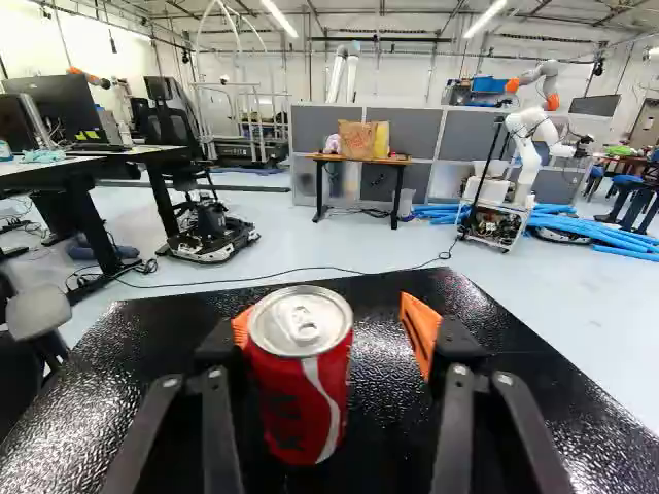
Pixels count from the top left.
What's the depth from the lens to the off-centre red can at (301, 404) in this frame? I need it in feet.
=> 0.4 ft
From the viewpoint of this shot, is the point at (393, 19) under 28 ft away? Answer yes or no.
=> yes
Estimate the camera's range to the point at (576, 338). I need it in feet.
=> 4.5 ft
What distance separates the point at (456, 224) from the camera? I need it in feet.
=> 9.0 ft
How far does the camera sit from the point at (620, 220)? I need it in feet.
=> 9.0 ft
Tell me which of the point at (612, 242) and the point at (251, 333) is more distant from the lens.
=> the point at (612, 242)
